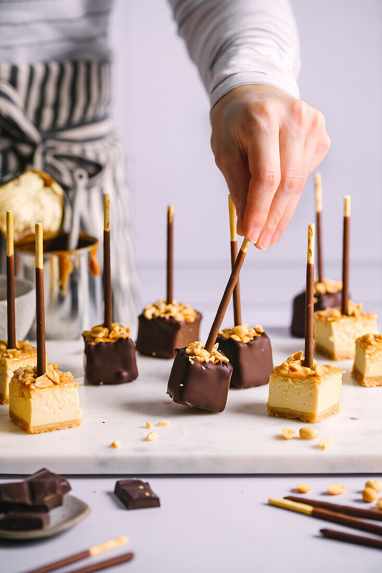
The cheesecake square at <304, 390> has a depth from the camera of 72.9 cm.
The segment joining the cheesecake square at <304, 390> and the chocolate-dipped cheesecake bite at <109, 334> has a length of 16.7 cm.
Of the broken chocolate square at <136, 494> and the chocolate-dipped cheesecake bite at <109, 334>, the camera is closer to the broken chocolate square.
